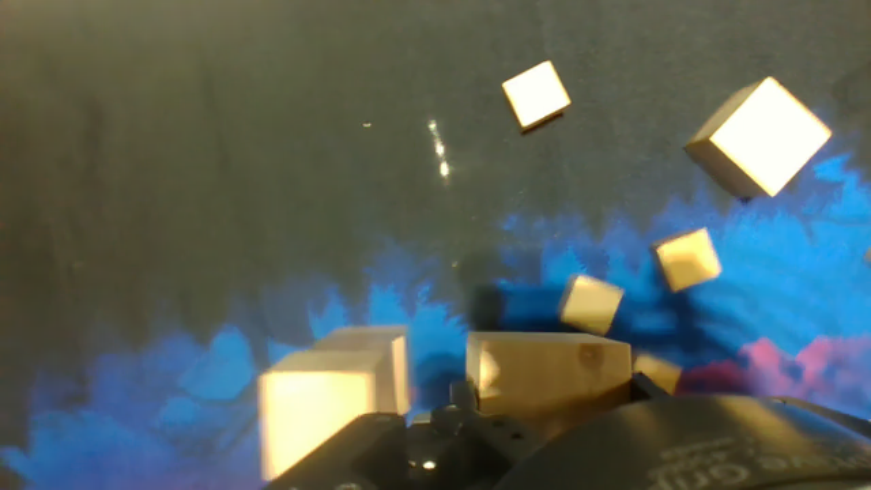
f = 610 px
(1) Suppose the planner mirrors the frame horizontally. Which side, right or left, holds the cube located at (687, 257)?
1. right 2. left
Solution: 2
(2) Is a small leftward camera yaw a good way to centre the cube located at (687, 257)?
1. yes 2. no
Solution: 2
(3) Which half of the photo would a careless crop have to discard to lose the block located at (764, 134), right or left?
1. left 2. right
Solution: 2
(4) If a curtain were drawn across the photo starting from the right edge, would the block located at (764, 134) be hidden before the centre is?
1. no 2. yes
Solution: 2
